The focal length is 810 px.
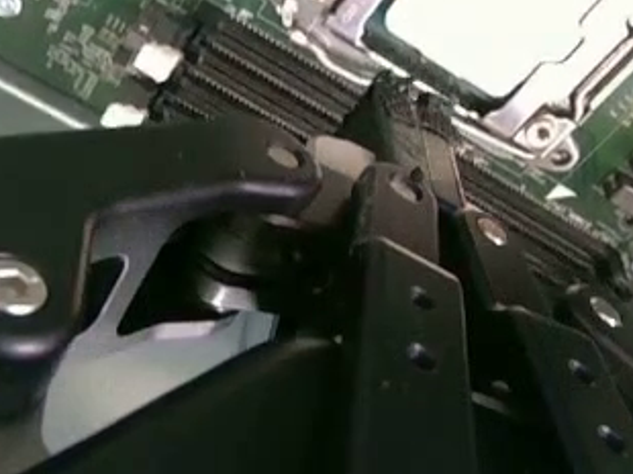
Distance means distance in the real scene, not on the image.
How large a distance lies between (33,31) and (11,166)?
0.14 metres

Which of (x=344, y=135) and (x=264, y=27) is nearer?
(x=344, y=135)

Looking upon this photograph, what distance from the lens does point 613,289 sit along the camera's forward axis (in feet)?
0.76

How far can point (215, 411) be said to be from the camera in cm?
7.4

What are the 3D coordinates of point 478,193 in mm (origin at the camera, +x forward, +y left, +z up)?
(228, -46, 13)

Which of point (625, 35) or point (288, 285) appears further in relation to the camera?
point (625, 35)

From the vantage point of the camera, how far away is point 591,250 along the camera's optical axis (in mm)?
235

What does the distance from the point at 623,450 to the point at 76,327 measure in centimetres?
5.5

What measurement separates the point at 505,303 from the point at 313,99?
11.9 centimetres

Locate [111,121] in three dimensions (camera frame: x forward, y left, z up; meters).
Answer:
(0.205, 0.052, 0.029)

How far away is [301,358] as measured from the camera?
8.5 centimetres

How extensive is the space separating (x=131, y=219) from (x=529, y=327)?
4.9cm

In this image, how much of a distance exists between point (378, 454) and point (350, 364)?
0.01 meters

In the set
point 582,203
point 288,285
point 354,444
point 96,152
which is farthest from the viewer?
point 582,203

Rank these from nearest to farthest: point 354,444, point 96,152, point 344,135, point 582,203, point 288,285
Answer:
point 354,444 < point 96,152 < point 288,285 < point 344,135 < point 582,203

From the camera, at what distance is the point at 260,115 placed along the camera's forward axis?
0.22m

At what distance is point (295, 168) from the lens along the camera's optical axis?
11.0 centimetres

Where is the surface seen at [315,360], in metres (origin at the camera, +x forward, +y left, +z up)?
(0.086, 0.000, -0.013)

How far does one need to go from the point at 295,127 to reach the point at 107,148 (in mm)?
128

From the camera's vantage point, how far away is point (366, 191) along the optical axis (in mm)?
116

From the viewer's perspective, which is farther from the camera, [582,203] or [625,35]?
[582,203]

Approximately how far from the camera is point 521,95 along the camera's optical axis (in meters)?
0.20

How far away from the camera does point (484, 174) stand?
22.5 cm
